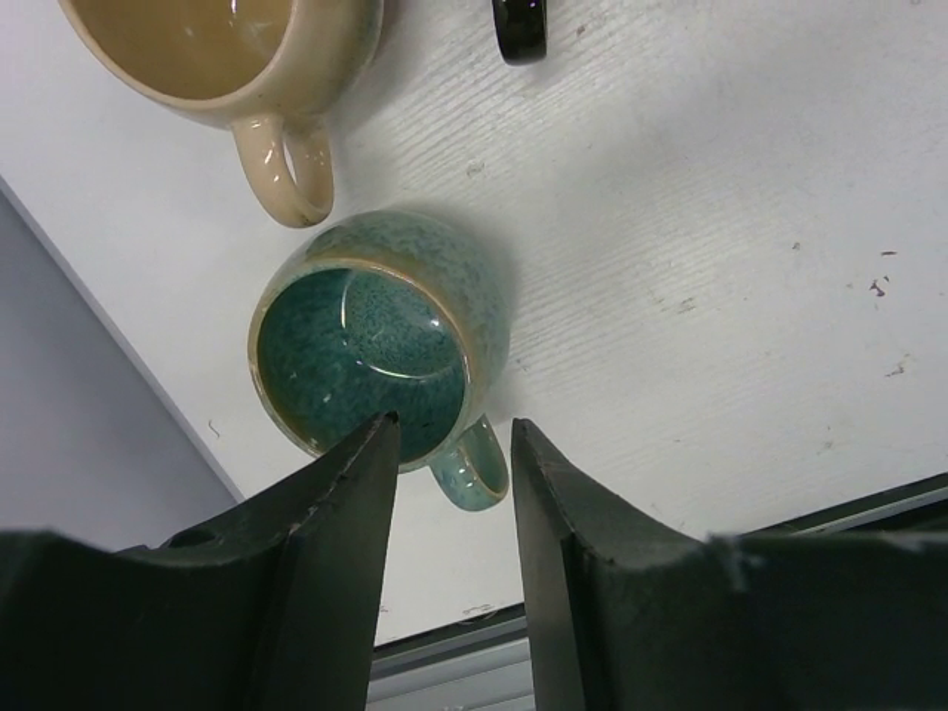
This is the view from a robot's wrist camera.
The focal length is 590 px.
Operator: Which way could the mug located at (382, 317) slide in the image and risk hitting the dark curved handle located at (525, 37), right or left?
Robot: right
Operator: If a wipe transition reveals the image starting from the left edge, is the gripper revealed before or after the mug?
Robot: after
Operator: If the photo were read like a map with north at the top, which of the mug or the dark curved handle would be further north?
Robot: the dark curved handle
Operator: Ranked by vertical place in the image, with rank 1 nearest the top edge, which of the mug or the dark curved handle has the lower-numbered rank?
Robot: the dark curved handle
